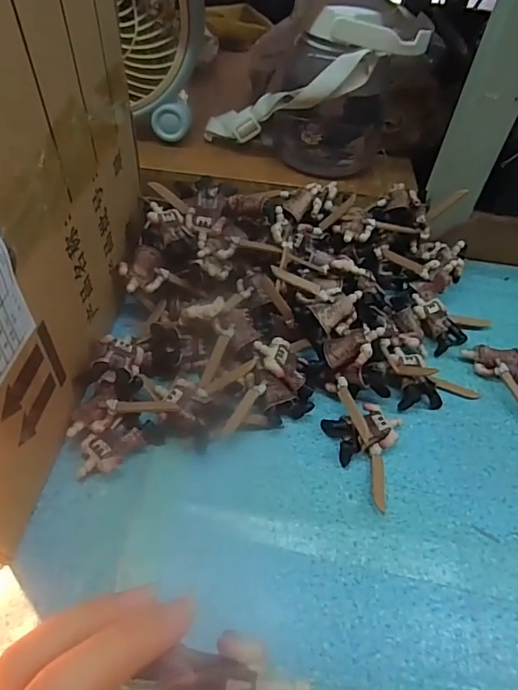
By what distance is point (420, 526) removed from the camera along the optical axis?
34.3cm

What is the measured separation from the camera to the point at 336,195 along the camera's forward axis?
479 mm

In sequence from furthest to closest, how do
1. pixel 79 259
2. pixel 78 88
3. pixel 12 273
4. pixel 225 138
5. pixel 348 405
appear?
pixel 225 138 → pixel 348 405 → pixel 79 259 → pixel 78 88 → pixel 12 273

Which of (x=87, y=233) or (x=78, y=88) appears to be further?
(x=87, y=233)

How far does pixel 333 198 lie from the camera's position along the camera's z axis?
18.84 inches

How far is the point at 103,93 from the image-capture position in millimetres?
331

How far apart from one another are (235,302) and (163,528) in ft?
0.631

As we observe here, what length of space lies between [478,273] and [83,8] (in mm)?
444

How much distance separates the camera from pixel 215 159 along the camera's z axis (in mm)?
536

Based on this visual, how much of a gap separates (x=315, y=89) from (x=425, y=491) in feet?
1.197

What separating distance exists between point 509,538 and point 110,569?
0.268 metres

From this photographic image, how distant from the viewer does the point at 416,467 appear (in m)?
0.371

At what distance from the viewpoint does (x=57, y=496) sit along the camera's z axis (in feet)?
1.100

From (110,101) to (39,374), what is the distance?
0.204 m

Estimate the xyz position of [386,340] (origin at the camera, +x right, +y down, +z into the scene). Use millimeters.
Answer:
(111, -5, 423)

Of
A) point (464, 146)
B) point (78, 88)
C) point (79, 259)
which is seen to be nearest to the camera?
point (78, 88)

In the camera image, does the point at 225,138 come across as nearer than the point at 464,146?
No

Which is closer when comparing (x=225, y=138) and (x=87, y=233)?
(x=87, y=233)

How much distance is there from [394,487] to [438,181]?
30.0 centimetres

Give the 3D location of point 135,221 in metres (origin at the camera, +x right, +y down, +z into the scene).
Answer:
(-0.113, -0.114, 0.437)

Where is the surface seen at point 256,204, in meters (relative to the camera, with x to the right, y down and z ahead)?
(-0.002, -0.128, 0.431)

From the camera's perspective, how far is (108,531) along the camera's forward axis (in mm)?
323

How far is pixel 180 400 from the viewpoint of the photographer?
0.356m
